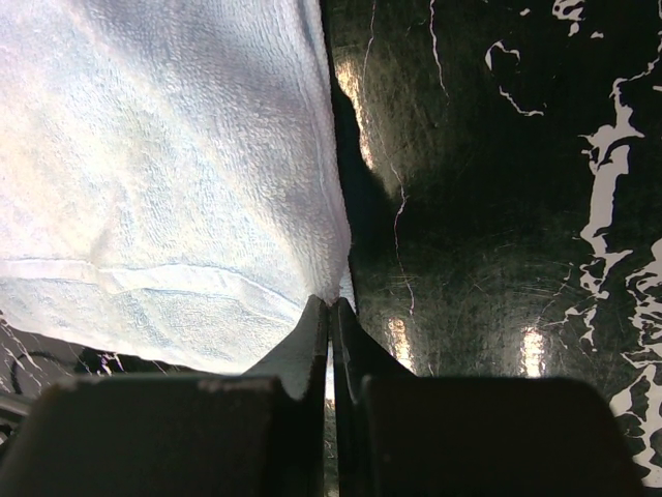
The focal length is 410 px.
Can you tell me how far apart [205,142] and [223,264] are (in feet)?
0.193

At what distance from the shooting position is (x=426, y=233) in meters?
0.142

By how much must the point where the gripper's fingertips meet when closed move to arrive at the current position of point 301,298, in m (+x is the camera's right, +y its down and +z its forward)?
(-0.012, -0.001, 0.019)

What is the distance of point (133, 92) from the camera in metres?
0.149

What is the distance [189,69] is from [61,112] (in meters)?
0.075

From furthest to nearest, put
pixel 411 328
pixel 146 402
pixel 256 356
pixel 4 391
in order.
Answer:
pixel 4 391, pixel 256 356, pixel 411 328, pixel 146 402

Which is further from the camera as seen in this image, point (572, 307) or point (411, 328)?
point (411, 328)

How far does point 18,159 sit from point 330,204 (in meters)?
0.170

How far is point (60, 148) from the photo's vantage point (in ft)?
0.606

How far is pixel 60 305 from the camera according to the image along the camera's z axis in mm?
277

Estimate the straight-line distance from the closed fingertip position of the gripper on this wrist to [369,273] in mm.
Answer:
23

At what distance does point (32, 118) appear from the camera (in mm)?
179

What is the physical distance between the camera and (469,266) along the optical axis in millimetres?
143

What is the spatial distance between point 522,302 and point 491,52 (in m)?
0.083

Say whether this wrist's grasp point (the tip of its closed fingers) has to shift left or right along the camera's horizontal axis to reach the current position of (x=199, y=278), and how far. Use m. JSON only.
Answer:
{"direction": "left", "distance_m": 0.065}

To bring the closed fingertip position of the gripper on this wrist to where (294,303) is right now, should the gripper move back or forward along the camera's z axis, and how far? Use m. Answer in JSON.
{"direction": "forward", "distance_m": 0.027}

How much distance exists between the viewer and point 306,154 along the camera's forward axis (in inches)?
5.44

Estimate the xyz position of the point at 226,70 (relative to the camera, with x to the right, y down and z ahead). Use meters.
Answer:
(-0.036, -0.060, 0.132)

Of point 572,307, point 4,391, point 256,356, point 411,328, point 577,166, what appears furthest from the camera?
point 4,391

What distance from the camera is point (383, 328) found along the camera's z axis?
175mm

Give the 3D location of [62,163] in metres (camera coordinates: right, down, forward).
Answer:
(-0.129, -0.043, 0.190)

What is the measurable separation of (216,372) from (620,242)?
211mm

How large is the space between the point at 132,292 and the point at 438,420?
0.231 m

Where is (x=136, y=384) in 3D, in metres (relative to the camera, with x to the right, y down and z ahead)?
(-0.017, 0.011, 0.034)

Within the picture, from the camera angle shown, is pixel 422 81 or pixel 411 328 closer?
pixel 422 81

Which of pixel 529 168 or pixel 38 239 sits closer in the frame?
pixel 529 168

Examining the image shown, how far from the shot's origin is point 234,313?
204 millimetres
